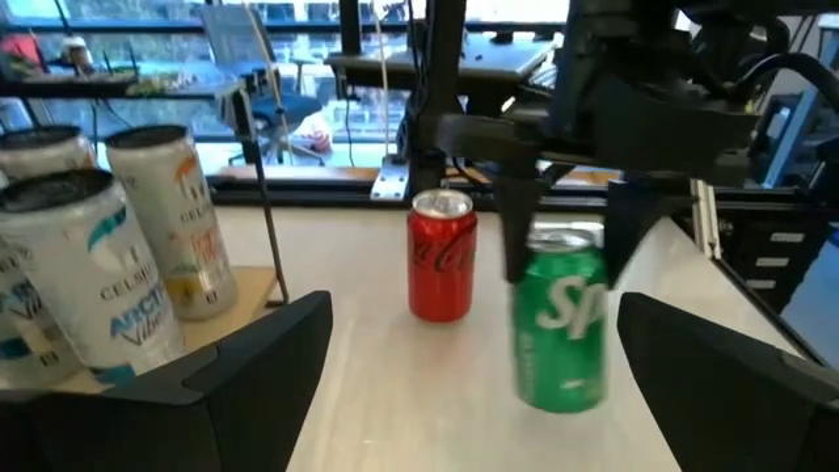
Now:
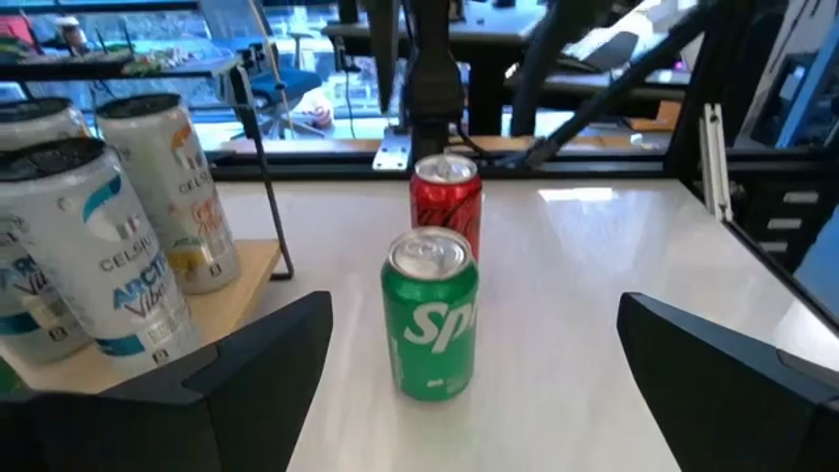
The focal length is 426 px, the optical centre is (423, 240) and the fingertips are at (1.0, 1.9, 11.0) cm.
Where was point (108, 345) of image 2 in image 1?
[101, 373]
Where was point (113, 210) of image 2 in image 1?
[116, 240]
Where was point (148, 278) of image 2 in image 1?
[146, 307]
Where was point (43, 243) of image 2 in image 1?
[45, 271]
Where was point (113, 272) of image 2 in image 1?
[112, 301]
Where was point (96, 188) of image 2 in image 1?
[102, 219]
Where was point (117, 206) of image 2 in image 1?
[120, 236]
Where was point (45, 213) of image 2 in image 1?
[50, 242]
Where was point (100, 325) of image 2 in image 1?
[95, 354]
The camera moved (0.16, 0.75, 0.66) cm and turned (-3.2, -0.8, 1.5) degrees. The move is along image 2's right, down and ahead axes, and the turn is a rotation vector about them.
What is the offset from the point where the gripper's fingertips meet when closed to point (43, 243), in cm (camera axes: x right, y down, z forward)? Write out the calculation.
Match in image 1: (45, 271)
Lens distortion: small
With the camera's turn undone = (45, 271) rotated by (3.2, 0.8, -1.5) degrees = (57, 257)
Parallax in x = 57 - 43 = 14 px
Pixels from centre = 57 - 423 = -366 px
Depth = (focal length * move right - pixels from centre * move ahead) / parallax = (426 * 0.16 - (-366) * 0.66) / 14 = (68.16 - (-241.56)) / 14 = 309.72 / 14 = 22.1 cm
Right of the camera ~ -20.0 cm
Down from the camera ~ 0.2 cm
From the fingertips = (right, down, depth) - fingertips = (-20.0, 0.2, 22.1) - (1.0, 1.9, 11.0) = (-21.0, -1.7, 11.1) cm
Between the fingers? no
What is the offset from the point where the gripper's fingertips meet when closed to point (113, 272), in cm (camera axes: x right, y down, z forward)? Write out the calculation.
Match in image 1: (112, 301)
Lens distortion: small
With the camera's turn undone = (112, 301) rotated by (3.2, 0.8, -1.5) degrees = (124, 284)
Parallax in y = 284 - 272 = 12 px
Pixels from centre = 284 - 240 = 44 px
Depth = (focal length * move down - pixels from centre * move ahead) / parallax = (426 * 0.75 - 44 * 0.66) / 12 = (319.5 - 29.04) / 12 = 290.46 / 12 = 24.2 cm
Right of the camera ~ -17.9 cm
Down from the camera ~ 1.8 cm
From the fingertips = (right, down, depth) - fingertips = (-17.9, 1.8, 24.2) - (1.0, 1.9, 11.0) = (-18.9, -0.1, 13.2) cm
Between the fingers? no
